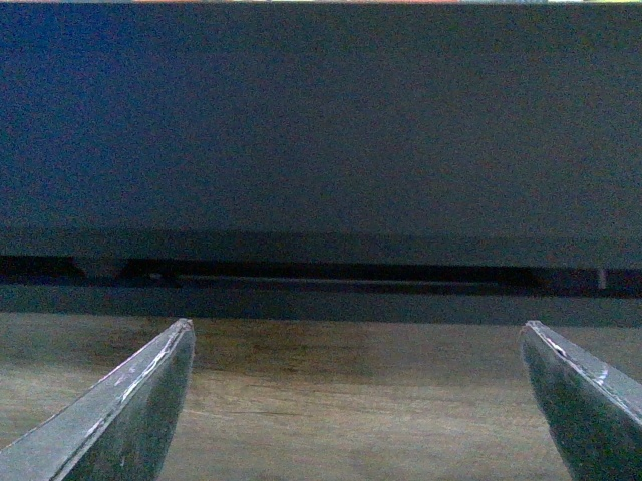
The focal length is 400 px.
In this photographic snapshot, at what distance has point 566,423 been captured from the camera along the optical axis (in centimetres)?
8.5

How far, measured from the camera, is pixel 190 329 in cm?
10.0

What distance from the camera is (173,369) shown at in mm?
88

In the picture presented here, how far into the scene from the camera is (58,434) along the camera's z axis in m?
0.063

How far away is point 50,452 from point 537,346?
0.325 feet

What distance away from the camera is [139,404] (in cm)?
7.6

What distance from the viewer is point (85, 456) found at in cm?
6.2

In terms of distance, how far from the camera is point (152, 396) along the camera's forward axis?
8.0 centimetres

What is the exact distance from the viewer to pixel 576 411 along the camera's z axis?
0.082 metres

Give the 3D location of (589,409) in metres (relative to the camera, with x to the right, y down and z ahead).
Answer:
(0.053, 0.033, 0.078)

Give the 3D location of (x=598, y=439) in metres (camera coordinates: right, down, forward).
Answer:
(0.054, 0.038, 0.077)
